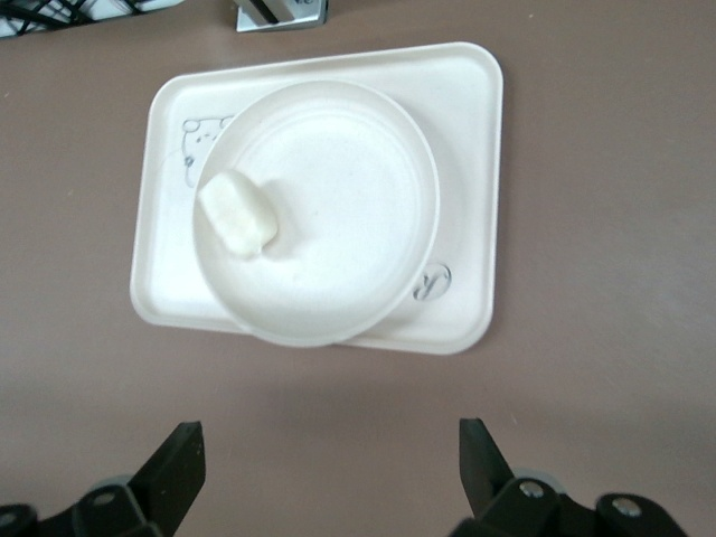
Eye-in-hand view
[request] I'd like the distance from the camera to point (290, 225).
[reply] Approximately 33.9 cm.
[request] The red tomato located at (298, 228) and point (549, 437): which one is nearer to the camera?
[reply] Red tomato not found.
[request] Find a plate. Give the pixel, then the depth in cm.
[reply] (337, 214), 32.7 cm
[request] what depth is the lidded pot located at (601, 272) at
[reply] Not found.
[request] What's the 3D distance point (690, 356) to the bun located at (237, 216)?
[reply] Approximately 30.1 cm.
